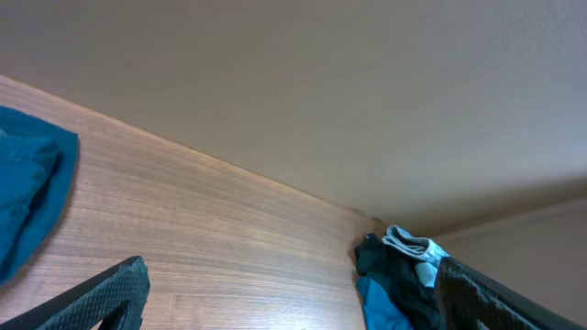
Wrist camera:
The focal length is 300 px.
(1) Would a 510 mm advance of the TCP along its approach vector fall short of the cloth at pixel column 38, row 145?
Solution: No.
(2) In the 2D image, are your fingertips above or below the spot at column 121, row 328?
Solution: Above.
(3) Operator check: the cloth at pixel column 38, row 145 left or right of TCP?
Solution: Left.
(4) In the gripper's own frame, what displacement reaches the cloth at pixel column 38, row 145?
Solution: Left 308 mm, then down 62 mm, then forward 258 mm.
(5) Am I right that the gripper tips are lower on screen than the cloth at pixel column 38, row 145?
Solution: Yes.
